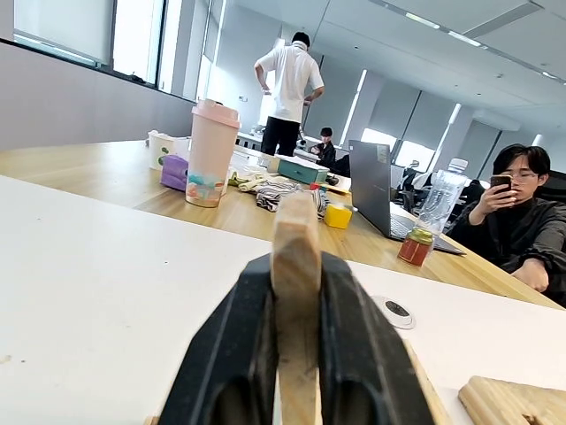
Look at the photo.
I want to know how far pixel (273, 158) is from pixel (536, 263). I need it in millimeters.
974 millimeters
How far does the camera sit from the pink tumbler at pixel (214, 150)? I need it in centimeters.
47.0 centimeters
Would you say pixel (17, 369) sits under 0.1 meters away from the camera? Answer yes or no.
no
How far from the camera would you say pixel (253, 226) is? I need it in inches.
18.8 inches
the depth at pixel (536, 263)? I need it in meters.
0.835 meters
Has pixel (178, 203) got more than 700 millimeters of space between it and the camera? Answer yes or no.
no
